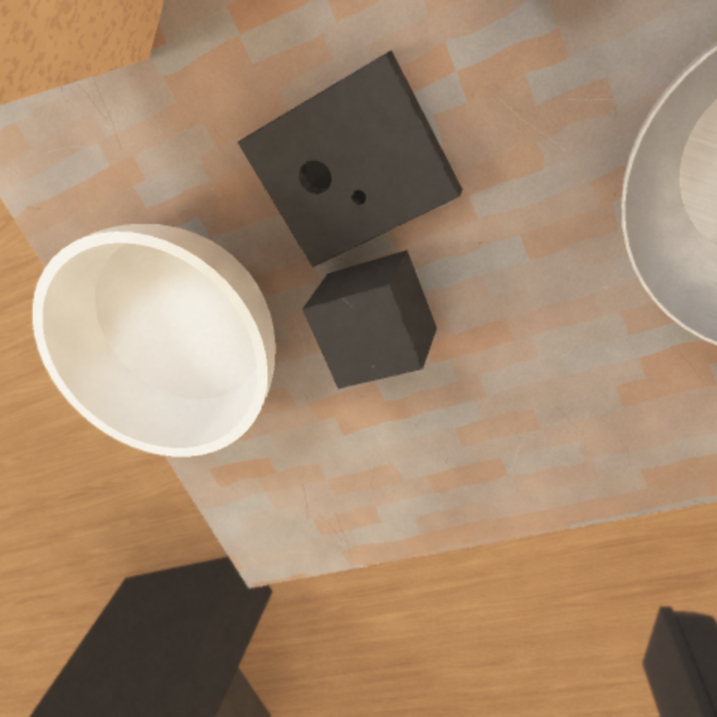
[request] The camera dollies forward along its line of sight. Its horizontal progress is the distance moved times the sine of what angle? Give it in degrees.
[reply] 32°
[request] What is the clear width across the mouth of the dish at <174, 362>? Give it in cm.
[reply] 10 cm
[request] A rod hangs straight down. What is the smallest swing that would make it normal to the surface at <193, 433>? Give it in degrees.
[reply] 81°
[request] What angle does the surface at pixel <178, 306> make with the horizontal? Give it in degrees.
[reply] 0°
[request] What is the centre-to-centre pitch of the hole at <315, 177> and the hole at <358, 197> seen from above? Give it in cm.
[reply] 2 cm
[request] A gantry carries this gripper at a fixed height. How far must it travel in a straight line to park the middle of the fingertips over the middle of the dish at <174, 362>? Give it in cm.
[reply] 15 cm
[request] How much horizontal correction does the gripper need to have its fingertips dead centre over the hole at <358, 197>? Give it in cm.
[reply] 4 cm
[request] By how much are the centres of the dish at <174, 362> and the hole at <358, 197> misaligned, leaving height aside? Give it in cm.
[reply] 11 cm
